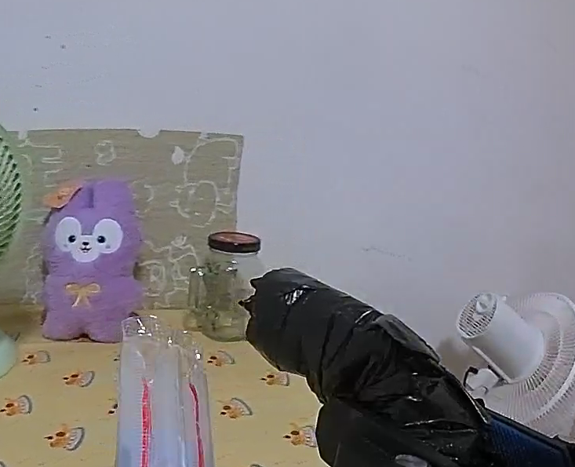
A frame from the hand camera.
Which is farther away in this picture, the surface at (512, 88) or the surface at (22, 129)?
surface at (512, 88)

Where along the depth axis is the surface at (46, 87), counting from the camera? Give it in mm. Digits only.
608

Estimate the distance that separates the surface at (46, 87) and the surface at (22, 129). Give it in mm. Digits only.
70

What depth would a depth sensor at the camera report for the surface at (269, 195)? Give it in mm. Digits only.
755

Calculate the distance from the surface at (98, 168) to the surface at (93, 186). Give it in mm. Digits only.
34

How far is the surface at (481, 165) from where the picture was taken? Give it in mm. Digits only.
880

